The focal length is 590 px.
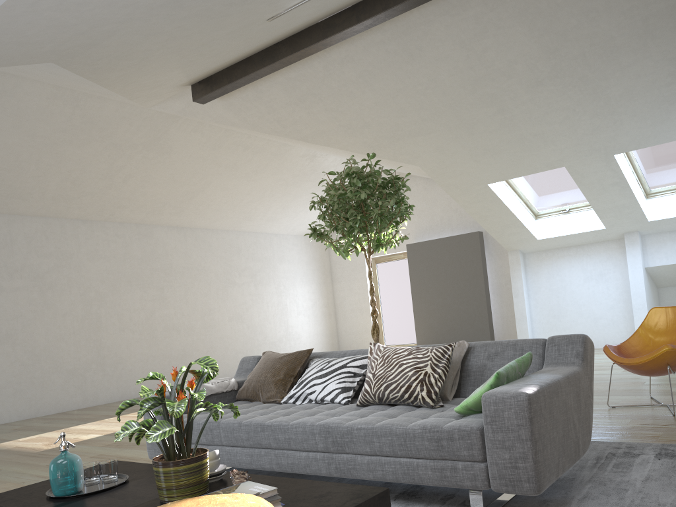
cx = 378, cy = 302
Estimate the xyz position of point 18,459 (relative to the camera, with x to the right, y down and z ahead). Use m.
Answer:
(-3.03, 1.33, 4.93)

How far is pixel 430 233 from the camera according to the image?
38.8 feet

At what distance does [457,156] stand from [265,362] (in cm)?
447

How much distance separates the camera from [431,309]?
11.5 meters

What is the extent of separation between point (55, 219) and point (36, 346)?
1.84 meters

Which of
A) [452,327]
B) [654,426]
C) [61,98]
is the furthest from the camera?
[452,327]

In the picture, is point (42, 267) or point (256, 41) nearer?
point (256, 41)

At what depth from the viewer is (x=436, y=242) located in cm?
1142

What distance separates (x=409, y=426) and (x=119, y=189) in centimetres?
735

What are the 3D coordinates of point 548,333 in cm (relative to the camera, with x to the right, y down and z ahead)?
(281, 51, 967)

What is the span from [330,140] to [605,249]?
4650mm

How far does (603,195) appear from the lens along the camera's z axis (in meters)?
7.85

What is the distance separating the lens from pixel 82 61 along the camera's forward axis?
408cm

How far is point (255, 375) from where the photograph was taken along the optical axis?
388 centimetres

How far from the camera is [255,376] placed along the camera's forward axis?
3.87 metres

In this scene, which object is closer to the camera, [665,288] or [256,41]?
[256,41]

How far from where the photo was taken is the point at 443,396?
3046 mm

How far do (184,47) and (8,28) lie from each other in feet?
6.04

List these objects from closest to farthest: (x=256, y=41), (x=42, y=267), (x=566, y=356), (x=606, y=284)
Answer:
(x=566, y=356) → (x=256, y=41) → (x=42, y=267) → (x=606, y=284)

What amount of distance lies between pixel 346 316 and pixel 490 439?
1092cm

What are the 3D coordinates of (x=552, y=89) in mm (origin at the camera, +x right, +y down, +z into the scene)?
(1787, -2189, 6031)

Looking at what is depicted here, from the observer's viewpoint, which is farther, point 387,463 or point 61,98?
point 61,98

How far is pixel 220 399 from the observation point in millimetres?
3910
